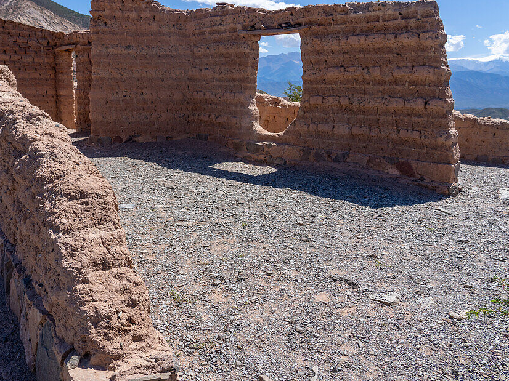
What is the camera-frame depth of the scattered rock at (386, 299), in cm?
388.1
